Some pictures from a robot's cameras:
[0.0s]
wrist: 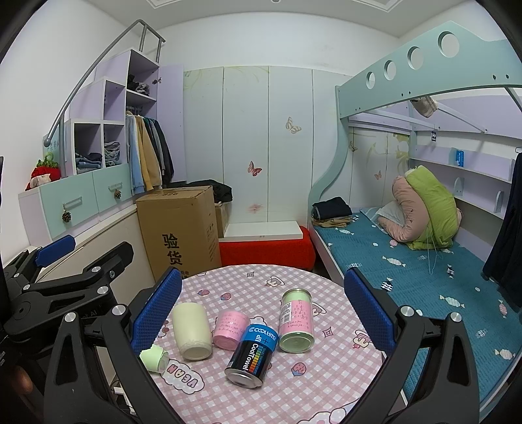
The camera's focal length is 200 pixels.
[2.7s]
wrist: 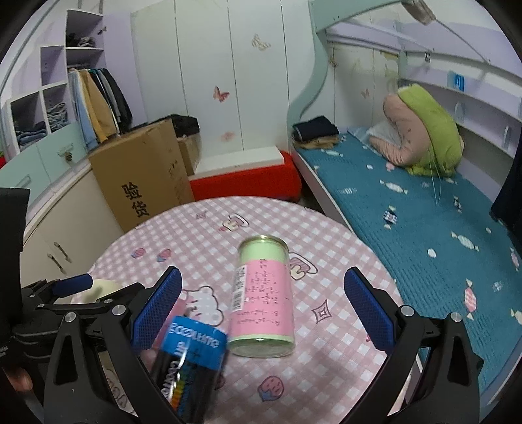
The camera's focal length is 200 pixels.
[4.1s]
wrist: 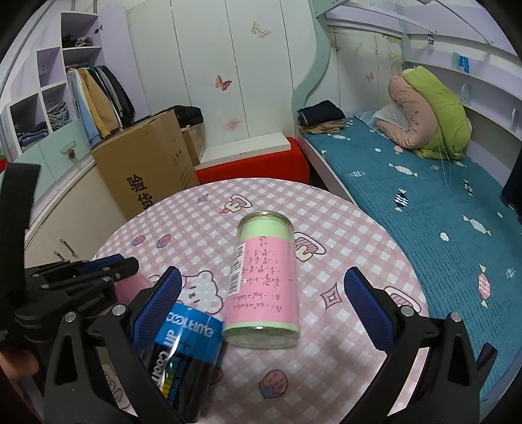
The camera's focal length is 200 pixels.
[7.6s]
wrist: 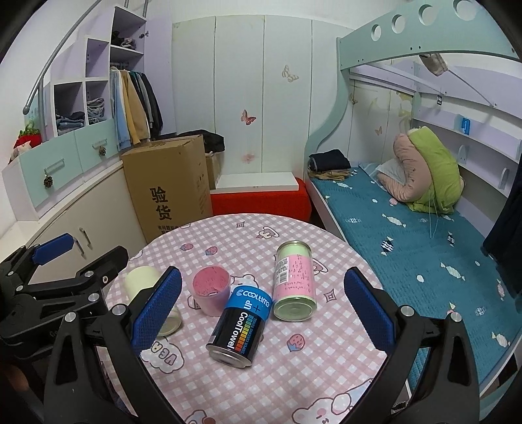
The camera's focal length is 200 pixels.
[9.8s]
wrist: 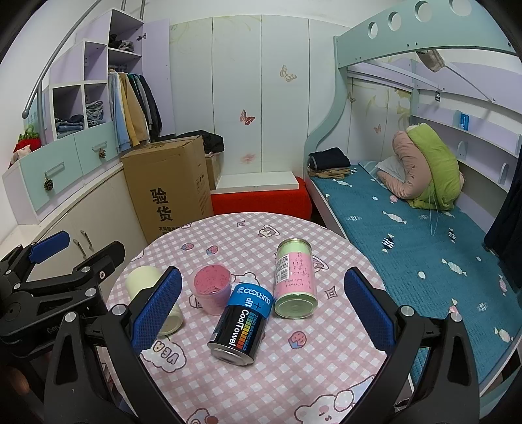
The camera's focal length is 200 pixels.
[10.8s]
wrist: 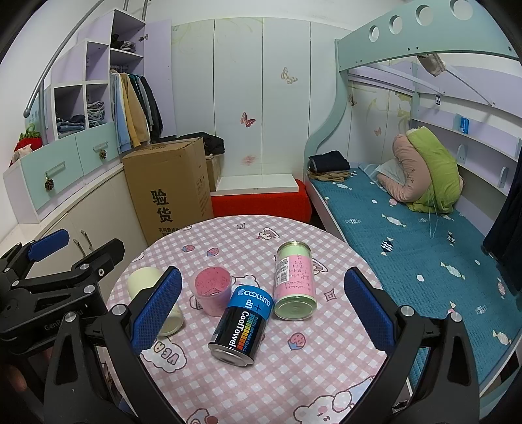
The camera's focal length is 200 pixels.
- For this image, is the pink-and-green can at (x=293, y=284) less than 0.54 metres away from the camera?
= Yes.
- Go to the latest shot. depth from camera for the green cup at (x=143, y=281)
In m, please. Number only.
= 0.27
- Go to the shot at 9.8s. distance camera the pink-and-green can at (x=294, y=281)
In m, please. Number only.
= 0.28
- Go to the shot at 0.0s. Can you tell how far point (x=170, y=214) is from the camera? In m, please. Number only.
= 1.09
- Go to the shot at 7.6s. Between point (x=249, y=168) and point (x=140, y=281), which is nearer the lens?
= point (x=140, y=281)
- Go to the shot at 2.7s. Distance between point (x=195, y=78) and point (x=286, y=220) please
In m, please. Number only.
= 1.41
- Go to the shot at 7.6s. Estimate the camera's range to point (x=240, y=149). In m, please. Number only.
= 1.66
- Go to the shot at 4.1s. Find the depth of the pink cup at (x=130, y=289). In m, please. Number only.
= 0.16
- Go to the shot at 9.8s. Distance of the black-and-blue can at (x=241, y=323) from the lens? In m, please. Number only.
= 0.23
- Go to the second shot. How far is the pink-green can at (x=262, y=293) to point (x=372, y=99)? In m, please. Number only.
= 1.89
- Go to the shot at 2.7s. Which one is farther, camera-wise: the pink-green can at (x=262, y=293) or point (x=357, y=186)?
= point (x=357, y=186)
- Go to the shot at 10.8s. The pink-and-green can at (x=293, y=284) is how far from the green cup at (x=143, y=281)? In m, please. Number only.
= 0.24
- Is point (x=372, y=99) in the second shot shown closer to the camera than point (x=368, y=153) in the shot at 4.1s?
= No.
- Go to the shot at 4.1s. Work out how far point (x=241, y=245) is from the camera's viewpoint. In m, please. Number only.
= 0.20
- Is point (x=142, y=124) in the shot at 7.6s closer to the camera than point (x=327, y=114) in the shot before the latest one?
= Yes.
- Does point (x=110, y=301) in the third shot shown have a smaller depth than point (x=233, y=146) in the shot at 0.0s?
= Yes.
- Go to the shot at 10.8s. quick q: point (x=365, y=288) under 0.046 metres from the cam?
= No.
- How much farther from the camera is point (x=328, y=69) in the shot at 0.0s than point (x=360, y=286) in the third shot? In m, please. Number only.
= 1.36
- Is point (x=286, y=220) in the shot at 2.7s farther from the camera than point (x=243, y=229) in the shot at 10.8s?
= No.
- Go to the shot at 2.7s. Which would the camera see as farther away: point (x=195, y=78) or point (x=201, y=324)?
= point (x=195, y=78)
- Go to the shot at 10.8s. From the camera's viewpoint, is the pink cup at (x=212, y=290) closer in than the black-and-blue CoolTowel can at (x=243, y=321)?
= No.
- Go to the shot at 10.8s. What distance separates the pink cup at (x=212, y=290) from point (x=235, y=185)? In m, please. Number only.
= 1.36
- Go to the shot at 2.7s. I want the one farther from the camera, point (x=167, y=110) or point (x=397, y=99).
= point (x=167, y=110)
